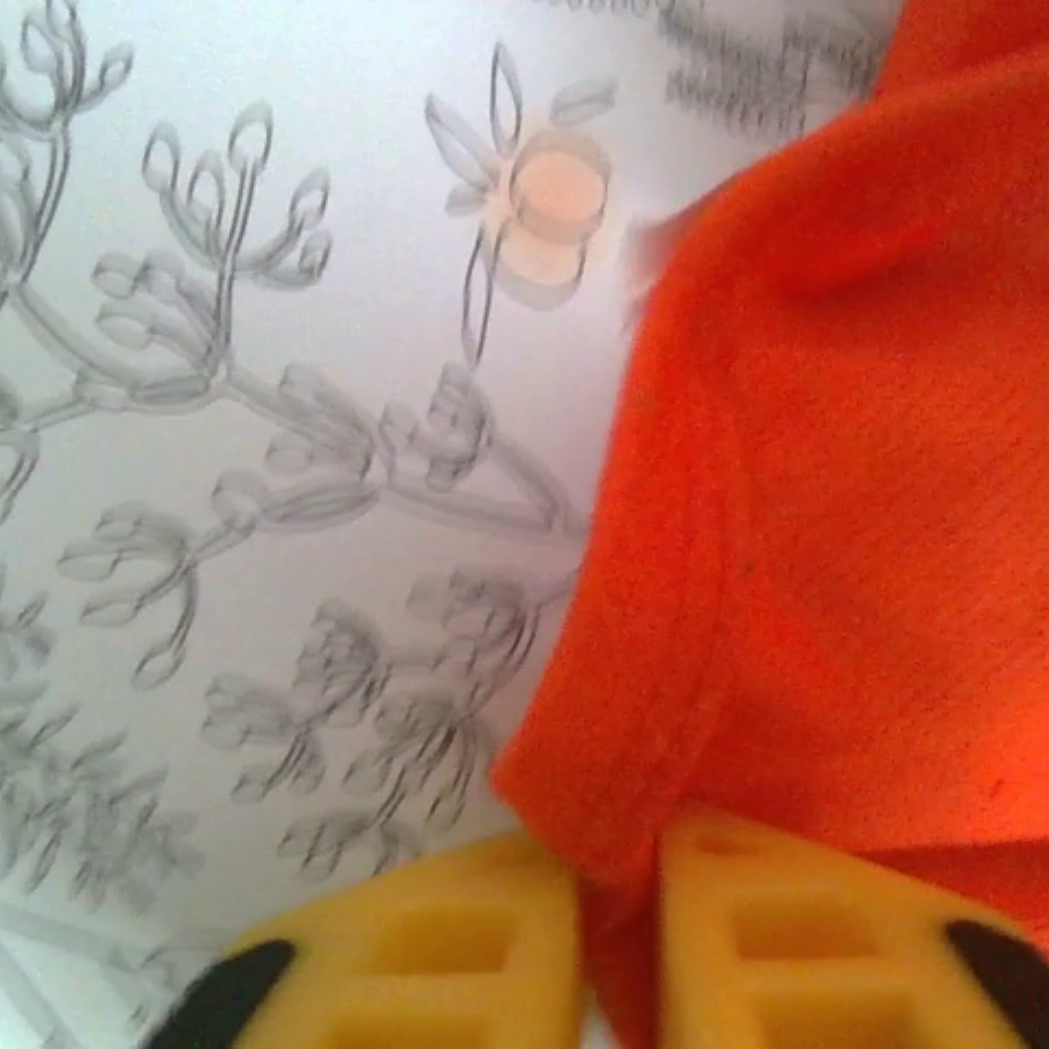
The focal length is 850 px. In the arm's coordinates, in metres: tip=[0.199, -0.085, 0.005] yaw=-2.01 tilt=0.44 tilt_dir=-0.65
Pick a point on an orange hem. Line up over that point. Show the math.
Orange hem: pixel (641, 722)
Spot straight below the gripper: (620, 837)
Error right in the image: about 0.000 m
Error up in the image: about 0.016 m
Image right, in the arm's axes = (cos(yaw), sin(yaw)) = (cos(-2.01), sin(-2.01)) = (-0.425, -0.905)
Image up, in the arm's axes = (-sin(yaw), cos(yaw)) = (0.905, -0.425)
Move = error right * image right + error up * image up = 0.000 * (-0.425, -0.905) + 0.016 * (0.905, -0.425) = (0.014, -0.007) m
New position = tip + move = (0.199, -0.085) + (0.014, -0.007) = (0.213, -0.092) m
Distance to move = sqrt(0.014^2 + (-0.007)^2) = 0.016 m
Lined up to begin with (within 0.02 m)? 0.016 < 0.02, so yes
